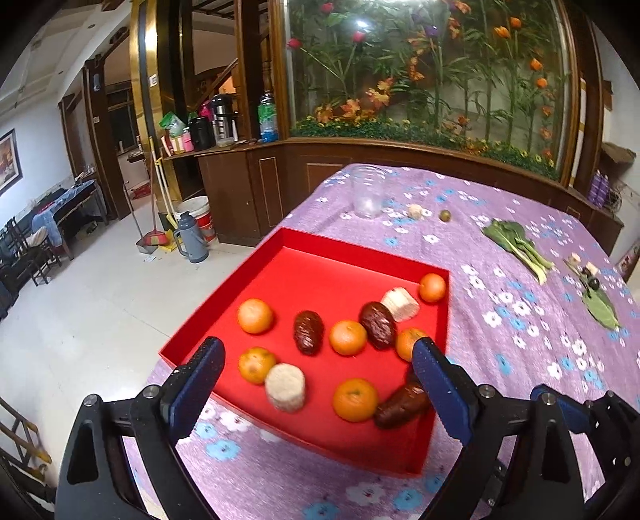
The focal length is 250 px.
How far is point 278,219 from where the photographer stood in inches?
64.82

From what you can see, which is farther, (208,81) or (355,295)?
(208,81)

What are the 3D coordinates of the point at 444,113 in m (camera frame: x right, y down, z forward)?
(0.685, -0.856, 1.023)

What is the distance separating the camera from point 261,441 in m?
0.161

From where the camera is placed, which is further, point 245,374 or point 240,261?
point 240,261

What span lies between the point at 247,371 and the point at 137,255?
226.5cm

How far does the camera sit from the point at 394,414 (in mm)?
158

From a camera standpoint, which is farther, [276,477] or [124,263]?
[124,263]

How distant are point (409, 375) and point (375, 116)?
1.366 m

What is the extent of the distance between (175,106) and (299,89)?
1088mm

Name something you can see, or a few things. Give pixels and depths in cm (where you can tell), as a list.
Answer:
- purple flowered tablecloth [520, 360]: 19.4 cm
- small green fruit [444, 216]: 42.7 cm
- white chunk [416, 210]: 43.0 cm
- clear plastic cup [368, 192]
- red tray [340, 273]: 31.4 cm

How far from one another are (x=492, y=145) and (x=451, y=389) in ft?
4.988

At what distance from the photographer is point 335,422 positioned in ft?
0.570

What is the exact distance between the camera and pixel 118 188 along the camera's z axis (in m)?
2.410

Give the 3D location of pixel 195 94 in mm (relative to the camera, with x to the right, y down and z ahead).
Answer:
(-1038, -1469, 1474)

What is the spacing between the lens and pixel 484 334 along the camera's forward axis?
0.229 metres

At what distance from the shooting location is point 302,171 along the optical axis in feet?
4.691

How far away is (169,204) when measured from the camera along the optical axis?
5.757 ft
